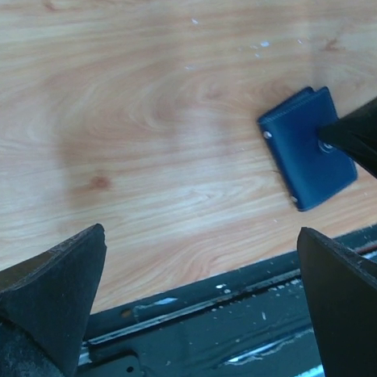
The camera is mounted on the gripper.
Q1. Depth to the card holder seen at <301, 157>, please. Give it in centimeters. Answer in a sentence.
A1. In camera coordinates, the card holder seen at <301, 157> has a depth of 33.6 cm.

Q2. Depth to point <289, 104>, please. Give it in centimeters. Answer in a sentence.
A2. In camera coordinates, point <289, 104> has a depth of 32.6 cm.

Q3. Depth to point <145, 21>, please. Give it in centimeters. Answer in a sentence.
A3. In camera coordinates, point <145, 21> has a depth of 29.2 cm.

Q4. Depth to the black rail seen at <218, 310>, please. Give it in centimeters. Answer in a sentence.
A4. In camera coordinates, the black rail seen at <218, 310> has a depth of 35.5 cm.

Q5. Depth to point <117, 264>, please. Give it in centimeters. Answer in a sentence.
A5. In camera coordinates, point <117, 264> has a depth of 31.7 cm.

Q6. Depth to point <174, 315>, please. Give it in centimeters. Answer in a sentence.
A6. In camera coordinates, point <174, 315> has a depth of 34.6 cm.

